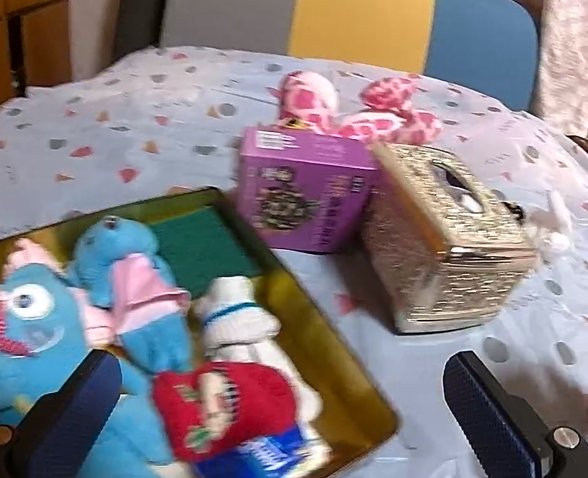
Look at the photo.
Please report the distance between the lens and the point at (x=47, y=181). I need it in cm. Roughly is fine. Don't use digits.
Forty-two centimetres

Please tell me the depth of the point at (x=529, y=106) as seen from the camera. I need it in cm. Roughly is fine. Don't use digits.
One hundred three centimetres

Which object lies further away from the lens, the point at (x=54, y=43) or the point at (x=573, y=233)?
The point at (x=54, y=43)

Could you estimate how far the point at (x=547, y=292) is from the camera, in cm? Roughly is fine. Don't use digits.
Forty-one centimetres

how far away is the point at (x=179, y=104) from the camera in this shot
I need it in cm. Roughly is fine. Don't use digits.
Sixty-two centimetres

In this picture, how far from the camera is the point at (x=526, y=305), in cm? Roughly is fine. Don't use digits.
Thirty-eight centimetres

